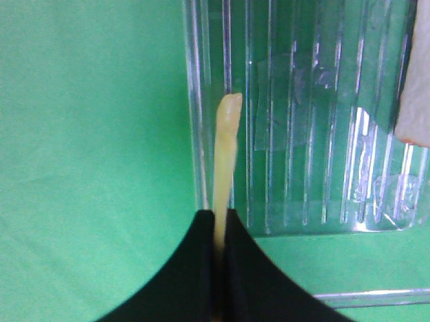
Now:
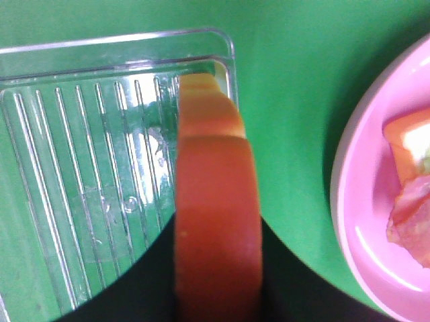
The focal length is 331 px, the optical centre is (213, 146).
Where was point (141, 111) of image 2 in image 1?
out of view
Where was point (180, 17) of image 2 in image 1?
out of view
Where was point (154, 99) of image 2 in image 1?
out of view
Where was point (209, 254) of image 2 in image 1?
moved
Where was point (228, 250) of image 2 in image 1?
moved
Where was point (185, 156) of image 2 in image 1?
moved
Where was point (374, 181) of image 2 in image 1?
out of view
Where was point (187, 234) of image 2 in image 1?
moved
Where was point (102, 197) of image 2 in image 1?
[293, 65]
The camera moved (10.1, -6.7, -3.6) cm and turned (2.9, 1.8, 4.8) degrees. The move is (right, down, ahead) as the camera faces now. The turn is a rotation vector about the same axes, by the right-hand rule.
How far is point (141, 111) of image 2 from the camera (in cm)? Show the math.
Match in image 1: out of view, so can't triangulate
Depth by eye ≈ 19.4 cm
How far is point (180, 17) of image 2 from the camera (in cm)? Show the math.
Match in image 1: out of view, so can't triangulate
Depth by eye ≈ 18.4 cm
